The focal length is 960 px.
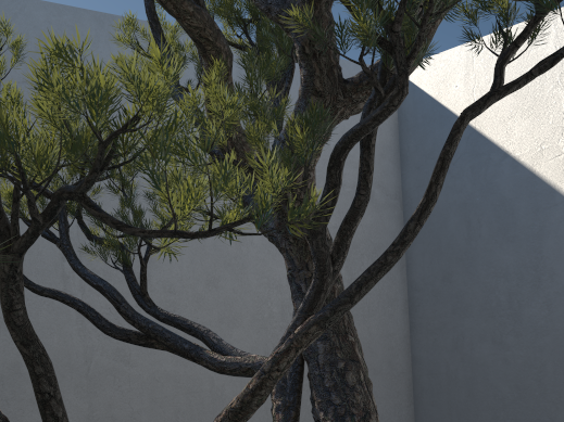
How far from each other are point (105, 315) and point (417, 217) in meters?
3.65

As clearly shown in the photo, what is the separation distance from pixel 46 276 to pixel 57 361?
1.40 feet

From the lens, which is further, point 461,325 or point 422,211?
point 461,325

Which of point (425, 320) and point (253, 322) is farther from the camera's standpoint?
point (425, 320)

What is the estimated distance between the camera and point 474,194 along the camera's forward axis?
585cm

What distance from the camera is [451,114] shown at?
6.05 m

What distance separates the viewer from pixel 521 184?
558 cm

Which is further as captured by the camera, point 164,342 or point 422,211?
point 164,342

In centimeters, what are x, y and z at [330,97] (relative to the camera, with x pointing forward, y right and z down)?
(196, 10, -23)

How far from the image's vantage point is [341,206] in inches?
236

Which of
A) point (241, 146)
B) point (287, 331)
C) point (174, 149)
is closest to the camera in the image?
point (174, 149)

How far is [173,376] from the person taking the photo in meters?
5.09

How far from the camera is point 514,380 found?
5.52 m

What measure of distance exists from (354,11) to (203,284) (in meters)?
4.09

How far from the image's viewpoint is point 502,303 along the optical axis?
222 inches

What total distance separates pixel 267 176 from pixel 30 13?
4240 mm

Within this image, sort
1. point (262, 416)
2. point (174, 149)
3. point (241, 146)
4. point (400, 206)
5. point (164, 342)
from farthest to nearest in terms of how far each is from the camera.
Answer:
point (400, 206)
point (262, 416)
point (164, 342)
point (241, 146)
point (174, 149)

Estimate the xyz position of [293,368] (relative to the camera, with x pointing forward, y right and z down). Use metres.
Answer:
(2.08, 0.03, 0.34)

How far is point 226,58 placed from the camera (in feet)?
5.88

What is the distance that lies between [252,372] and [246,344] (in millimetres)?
3287

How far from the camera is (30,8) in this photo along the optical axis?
494cm

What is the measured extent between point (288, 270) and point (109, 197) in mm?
3075

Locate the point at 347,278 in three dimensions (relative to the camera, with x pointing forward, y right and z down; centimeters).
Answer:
(595, 40, 42)
